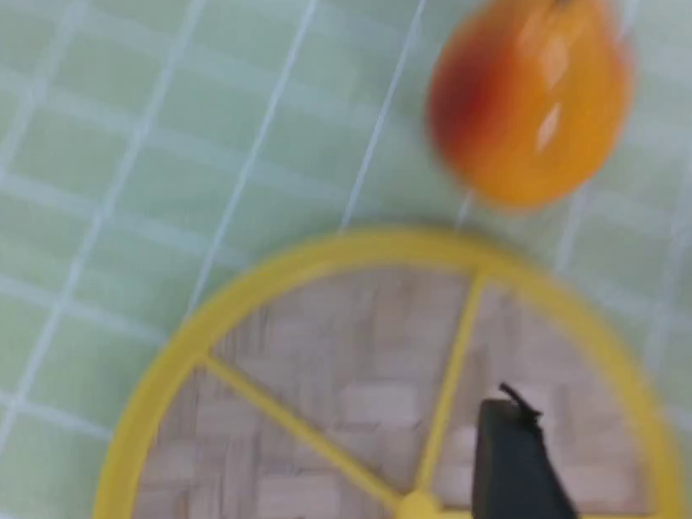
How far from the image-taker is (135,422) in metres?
0.28

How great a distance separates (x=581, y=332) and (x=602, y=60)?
0.349 ft

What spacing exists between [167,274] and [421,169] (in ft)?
0.39

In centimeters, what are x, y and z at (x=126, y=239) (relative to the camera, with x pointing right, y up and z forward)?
(-9.2, 0.9, 31.5)

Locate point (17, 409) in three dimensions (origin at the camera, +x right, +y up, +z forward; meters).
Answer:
(-0.127, -0.058, 0.293)

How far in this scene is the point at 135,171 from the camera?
32.4 cm

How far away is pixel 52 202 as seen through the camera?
1.039 ft

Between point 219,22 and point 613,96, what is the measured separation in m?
0.18

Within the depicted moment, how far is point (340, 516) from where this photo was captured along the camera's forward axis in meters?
0.26

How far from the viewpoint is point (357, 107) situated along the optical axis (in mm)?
342

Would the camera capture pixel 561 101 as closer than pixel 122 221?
Yes

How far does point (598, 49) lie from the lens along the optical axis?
26.7 cm

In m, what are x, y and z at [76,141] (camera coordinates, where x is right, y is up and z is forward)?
(-0.116, 0.051, 0.325)

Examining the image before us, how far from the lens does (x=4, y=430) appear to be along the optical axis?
0.29 m

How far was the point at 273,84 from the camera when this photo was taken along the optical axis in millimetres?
341

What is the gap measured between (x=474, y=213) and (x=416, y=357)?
3.23 inches

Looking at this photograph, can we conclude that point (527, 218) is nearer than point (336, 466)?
No

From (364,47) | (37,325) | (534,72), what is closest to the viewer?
(534,72)

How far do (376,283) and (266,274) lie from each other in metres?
0.04

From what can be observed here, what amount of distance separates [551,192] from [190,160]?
152 millimetres

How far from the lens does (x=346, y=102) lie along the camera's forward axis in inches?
13.46

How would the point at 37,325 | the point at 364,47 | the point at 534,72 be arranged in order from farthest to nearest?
1. the point at 364,47
2. the point at 37,325
3. the point at 534,72

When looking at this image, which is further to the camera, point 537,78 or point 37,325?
point 37,325
